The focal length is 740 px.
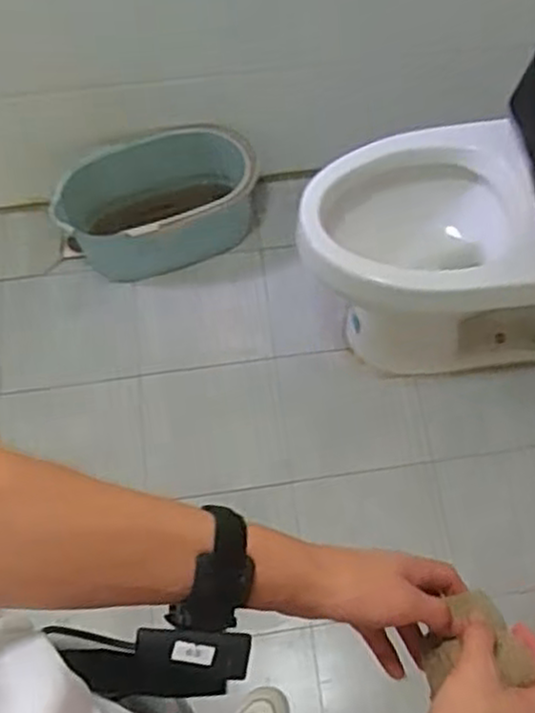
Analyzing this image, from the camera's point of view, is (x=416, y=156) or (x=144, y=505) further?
(x=416, y=156)

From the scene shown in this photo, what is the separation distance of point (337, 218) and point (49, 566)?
118.7cm

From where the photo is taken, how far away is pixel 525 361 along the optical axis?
167.3 centimetres

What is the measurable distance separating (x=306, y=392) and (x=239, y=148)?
1.956 feet

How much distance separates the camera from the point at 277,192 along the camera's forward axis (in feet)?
6.406

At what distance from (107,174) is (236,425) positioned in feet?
2.203

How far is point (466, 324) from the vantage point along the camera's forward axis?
158.3 cm

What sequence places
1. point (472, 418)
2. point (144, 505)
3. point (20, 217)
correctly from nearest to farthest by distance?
1. point (144, 505)
2. point (472, 418)
3. point (20, 217)

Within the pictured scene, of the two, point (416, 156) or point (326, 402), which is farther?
point (326, 402)

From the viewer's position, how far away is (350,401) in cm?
175.8

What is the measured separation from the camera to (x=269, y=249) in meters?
1.845

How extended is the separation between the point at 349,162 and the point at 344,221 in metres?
0.116

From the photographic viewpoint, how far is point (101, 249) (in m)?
1.749

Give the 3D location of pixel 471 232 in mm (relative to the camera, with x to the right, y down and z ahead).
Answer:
(433, -261, 1574)

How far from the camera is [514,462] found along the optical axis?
1548 millimetres

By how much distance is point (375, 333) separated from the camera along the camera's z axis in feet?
5.499

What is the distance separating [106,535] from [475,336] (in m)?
1.306

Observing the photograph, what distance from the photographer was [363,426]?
5.830 ft

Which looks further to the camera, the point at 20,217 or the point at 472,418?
the point at 20,217

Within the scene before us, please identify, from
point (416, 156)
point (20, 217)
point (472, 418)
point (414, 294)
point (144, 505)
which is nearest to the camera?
point (144, 505)

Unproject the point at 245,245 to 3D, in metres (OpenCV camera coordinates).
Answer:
(-0.047, -0.263, 1.868)

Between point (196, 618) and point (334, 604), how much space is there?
86 millimetres

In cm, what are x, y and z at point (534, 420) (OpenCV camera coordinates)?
(62.2, 14.7, 166.6)
